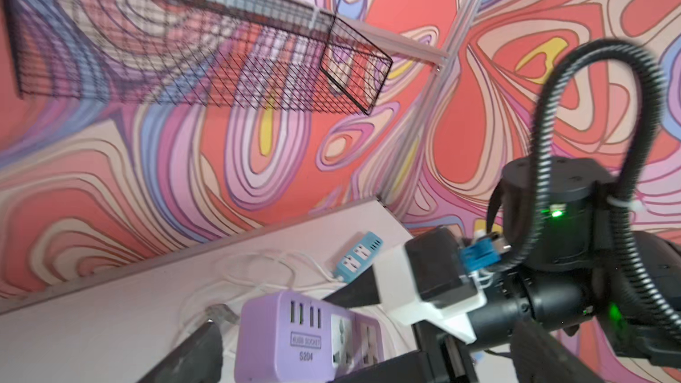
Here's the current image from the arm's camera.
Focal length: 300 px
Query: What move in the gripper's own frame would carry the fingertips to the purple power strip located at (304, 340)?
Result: 4.0 cm left, 8.9 cm down, 6.2 cm forward
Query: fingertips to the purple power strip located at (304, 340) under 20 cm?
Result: yep
